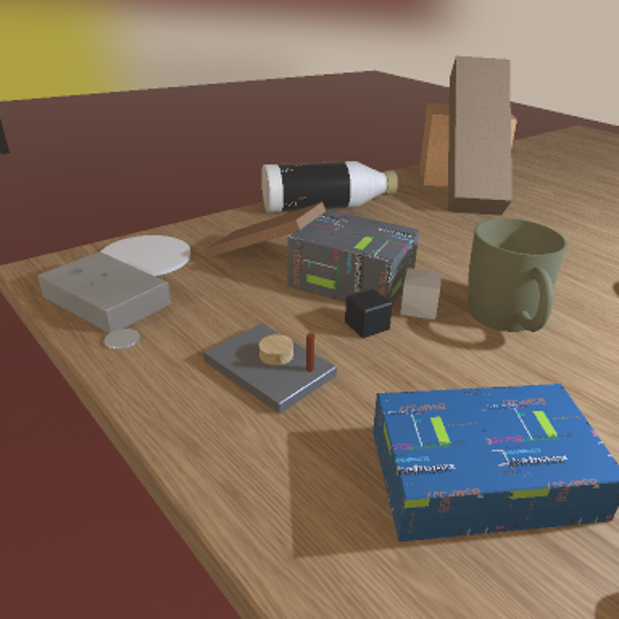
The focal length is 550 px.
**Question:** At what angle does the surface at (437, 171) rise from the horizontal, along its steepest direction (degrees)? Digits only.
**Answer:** 90

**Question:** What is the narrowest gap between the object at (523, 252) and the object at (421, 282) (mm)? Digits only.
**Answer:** 23

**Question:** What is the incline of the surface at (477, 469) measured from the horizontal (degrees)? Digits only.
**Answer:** 0

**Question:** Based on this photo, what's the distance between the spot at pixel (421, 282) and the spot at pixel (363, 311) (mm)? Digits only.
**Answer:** 66

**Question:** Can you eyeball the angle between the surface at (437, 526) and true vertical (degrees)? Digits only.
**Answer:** 0

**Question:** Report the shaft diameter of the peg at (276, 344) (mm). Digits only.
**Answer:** 25

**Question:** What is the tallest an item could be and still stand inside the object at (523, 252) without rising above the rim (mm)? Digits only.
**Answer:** 72

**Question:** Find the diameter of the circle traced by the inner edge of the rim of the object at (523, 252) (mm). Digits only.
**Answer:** 71

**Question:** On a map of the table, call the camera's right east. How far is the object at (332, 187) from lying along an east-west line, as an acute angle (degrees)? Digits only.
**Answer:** 14

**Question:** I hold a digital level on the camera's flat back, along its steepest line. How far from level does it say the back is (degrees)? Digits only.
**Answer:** 58

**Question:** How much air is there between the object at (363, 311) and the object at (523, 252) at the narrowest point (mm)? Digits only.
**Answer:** 75

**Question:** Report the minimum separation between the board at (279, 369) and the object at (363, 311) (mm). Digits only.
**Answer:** 50

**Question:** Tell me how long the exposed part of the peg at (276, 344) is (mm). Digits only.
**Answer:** 10

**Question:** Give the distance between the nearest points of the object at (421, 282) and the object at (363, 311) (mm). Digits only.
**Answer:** 23

